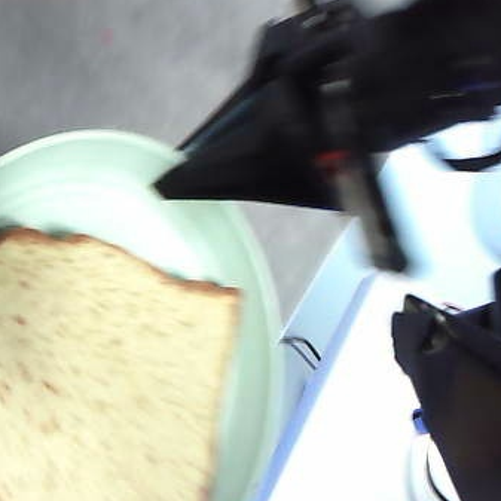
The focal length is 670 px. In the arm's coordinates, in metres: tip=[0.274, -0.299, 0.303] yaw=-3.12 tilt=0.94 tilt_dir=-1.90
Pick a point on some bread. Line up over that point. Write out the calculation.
Bread: at (79, 391)
Spot straight below the gripper: (11, 429)
Offset right in the image ≈ 0.024 m
Offset up in the image ≈ 0.015 m
Image right, in the arm's axes = (cos(yaw), sin(yaw)) = (cos(-3.12), sin(-3.12)) = (-1.000, -0.022)
Image up, in the arm's axes = (-sin(yaw), cos(yaw)) = (0.022, -1.000)
Move = offset right * image right + offset up * image up = 0.024 * (-1.000, -0.022) + 0.015 * (0.022, -1.000) = (-0.024, -0.016) m
Target = tip + move = (0.274, -0.299) + (-0.024, -0.016) = (0.250, -0.315) m
Length of the move = sqrt((-0.024)^2 + (-0.016)^2) = 0.029 m
Already lined up (within 0.02 m)? 0.029 >= 0.02, so no
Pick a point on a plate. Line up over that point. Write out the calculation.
Plate: at (58, 161)
Spot straight below the gripper: (11, 429)
Offset right in the image ≈ 0.003 m
Offset up in the image ≈ 0.101 m
Image right, in the arm's axes = (cos(yaw), sin(yaw)) = (cos(-3.12), sin(-3.12)) = (-1.000, -0.022)
Image up, in the arm's axes = (-sin(yaw), cos(yaw)) = (0.022, -1.000)
Move = offset right * image right + offset up * image up = 0.003 * (-1.000, -0.022) + 0.101 * (0.022, -1.000) = (-0.001, -0.101) m
Target = tip + move = (0.274, -0.299) + (-0.001, -0.101) = (0.273, -0.400) m
Length of the move = sqrt((-0.001)^2 + (-0.101)^2) = 0.101 m
Already lined up (within 0.02 m)? 0.101 >= 0.02, so no
